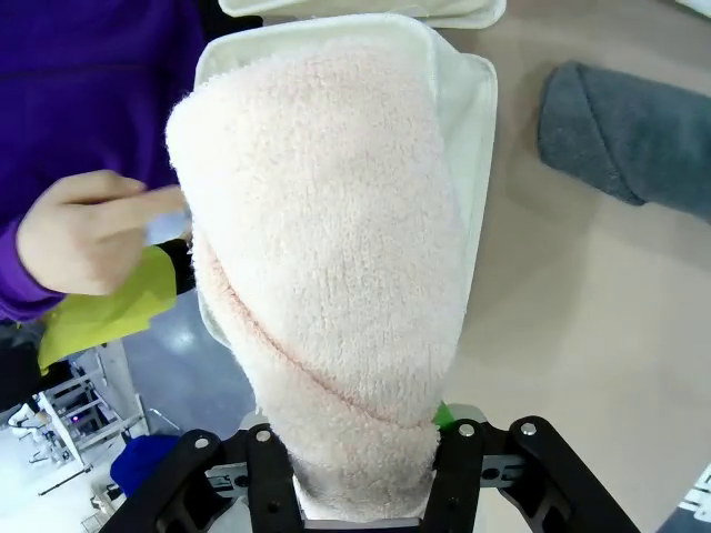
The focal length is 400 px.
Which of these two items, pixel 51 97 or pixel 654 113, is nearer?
pixel 654 113

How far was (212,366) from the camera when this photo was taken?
2.093 metres

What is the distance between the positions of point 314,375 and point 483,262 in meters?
0.298

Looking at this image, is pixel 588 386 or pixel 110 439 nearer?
pixel 588 386

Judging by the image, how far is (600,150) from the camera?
0.724 ft

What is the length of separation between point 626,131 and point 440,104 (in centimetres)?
12.3

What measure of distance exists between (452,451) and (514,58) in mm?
317

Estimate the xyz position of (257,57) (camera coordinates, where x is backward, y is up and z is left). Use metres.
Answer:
(-0.307, 0.187, 0.084)

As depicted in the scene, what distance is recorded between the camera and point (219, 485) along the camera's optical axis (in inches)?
3.79

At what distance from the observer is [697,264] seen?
24.5cm

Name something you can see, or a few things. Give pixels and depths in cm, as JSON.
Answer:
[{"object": "pink towel", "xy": [334, 279], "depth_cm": 8.4}]

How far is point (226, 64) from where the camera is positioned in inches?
12.23

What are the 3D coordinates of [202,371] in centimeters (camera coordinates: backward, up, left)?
(-217.2, -56.9, 87.6)

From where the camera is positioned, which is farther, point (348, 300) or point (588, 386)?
point (588, 386)

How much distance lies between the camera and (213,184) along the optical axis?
0.259ft

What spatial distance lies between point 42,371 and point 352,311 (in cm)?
168.4

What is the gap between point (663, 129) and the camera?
19.0 cm

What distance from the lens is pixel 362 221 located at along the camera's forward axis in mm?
82
